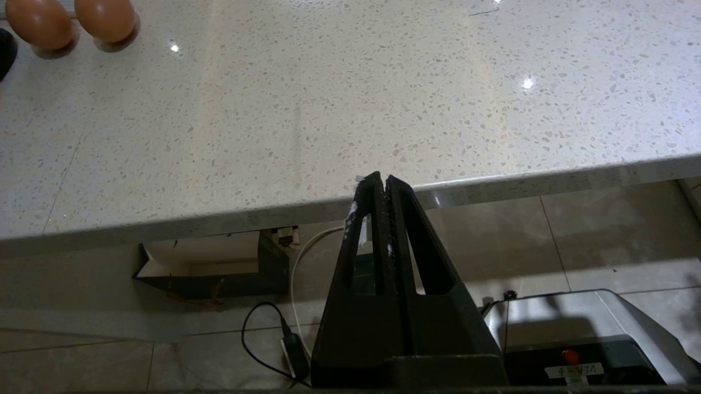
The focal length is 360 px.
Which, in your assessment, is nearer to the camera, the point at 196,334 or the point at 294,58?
the point at 294,58

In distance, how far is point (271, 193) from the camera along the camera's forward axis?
25.1cm

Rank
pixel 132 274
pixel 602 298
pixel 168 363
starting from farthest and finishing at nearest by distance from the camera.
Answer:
pixel 168 363 → pixel 132 274 → pixel 602 298

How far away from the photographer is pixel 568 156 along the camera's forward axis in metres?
0.235

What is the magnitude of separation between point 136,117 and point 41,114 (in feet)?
0.312

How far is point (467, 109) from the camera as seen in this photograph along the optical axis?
10.18 inches

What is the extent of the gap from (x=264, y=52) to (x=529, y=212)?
1038 mm

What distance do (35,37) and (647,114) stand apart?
1.662 feet

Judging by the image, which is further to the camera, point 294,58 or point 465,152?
point 294,58

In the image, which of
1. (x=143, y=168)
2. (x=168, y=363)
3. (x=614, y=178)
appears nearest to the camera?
(x=614, y=178)

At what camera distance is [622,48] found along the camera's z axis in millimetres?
264

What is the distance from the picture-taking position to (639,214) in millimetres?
1070

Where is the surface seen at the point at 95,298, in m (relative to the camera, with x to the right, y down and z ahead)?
(-0.594, 0.226, 0.808)

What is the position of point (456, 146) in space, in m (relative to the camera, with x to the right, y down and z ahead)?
(0.073, -0.038, 0.248)

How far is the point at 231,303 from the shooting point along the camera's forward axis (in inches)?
45.00

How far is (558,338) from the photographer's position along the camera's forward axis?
0.736m

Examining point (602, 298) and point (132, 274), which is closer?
point (602, 298)

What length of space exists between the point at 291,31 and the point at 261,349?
1002 mm

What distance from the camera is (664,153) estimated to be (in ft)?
0.749

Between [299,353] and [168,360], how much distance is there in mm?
433

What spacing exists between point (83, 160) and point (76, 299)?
25.75 inches

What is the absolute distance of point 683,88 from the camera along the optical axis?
245mm

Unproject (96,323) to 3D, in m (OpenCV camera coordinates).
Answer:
(-0.590, 0.283, 0.807)
